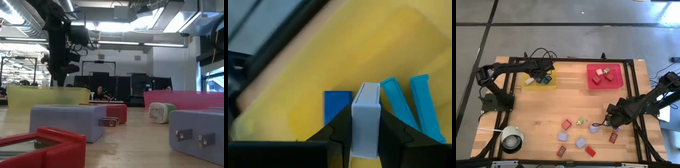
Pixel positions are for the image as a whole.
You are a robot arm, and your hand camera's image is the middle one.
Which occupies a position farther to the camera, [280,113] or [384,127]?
[280,113]

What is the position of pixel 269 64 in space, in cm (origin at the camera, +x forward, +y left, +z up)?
(24.9, 11.3, 3.0)

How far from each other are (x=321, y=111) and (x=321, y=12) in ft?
0.451

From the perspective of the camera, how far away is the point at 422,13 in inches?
6.44

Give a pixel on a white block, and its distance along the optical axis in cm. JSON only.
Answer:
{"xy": [366, 116], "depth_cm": 8.3}

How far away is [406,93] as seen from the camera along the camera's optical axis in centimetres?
16.8

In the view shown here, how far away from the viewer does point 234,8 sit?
1.584 metres

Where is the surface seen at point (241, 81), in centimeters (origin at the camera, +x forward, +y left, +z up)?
(23.7, 15.0, 0.4)

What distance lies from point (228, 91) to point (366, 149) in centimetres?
26.7

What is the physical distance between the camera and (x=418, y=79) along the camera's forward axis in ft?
0.433

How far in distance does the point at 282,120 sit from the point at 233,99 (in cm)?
11.0

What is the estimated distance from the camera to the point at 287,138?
9.04 inches

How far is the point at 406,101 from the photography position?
167 mm

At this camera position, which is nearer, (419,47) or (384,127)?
(384,127)

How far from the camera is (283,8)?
49.27 inches

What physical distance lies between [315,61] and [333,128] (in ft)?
0.517

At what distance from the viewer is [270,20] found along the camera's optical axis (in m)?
1.383

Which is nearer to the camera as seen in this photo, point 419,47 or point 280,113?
point 419,47
